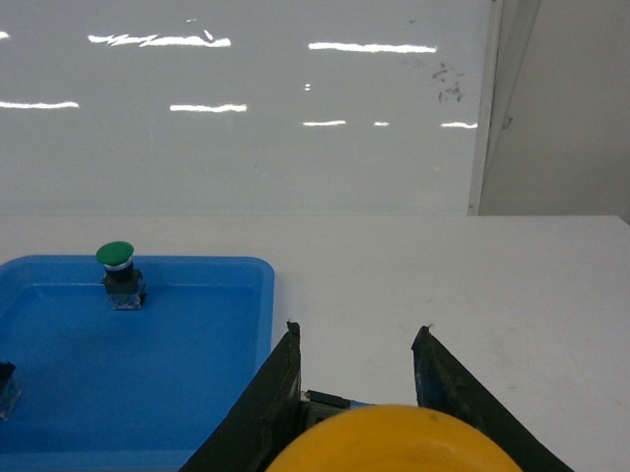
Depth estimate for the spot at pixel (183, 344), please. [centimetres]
43.8 centimetres or so.
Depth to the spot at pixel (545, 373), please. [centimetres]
Roughly 43.5 centimetres from the viewpoint.
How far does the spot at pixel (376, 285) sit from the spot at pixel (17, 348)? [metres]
They're about 0.406 metres apart.
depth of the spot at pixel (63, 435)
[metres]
Approximately 0.353 metres.
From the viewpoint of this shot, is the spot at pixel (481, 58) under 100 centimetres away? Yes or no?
yes
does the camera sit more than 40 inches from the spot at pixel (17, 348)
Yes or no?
no
